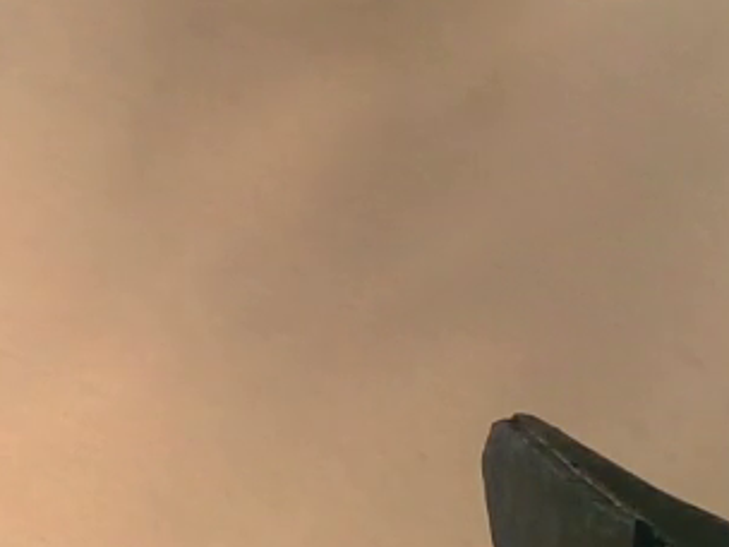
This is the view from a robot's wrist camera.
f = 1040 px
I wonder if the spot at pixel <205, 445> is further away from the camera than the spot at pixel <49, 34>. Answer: yep
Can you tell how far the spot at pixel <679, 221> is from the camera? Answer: 0.215 m
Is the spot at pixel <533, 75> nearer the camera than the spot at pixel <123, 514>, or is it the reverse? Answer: the spot at pixel <533, 75>
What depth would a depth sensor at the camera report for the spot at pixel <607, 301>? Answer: 0.226 m
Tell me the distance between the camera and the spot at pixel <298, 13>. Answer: 0.194 m
